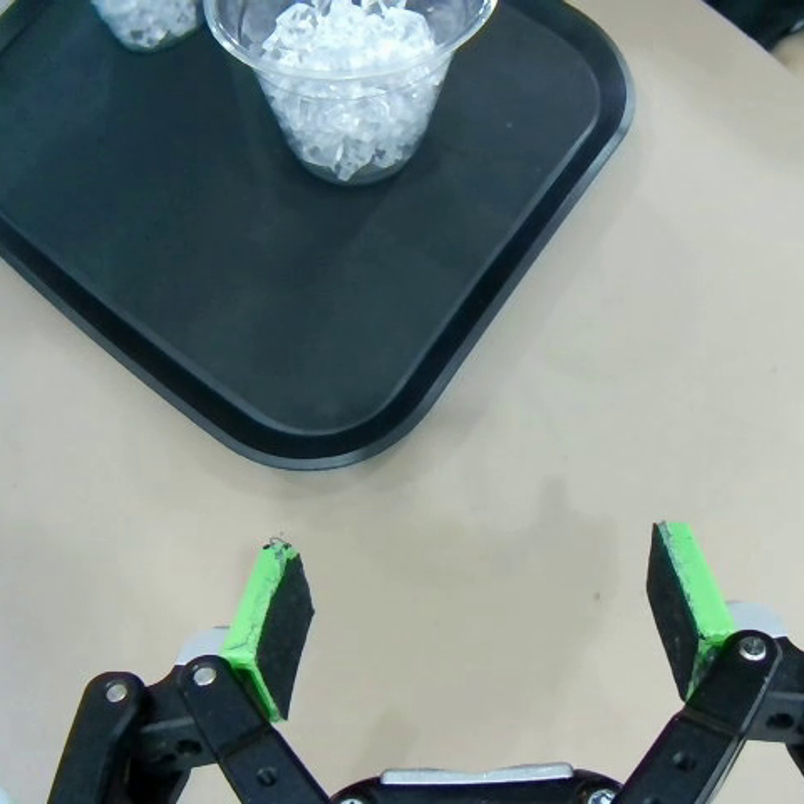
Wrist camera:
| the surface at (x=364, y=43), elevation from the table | 6.7 cm |
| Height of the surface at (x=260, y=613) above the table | 12.9 cm |
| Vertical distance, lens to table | 24.6 cm |
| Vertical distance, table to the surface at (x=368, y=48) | 6.7 cm |
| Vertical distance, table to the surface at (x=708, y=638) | 15.4 cm |
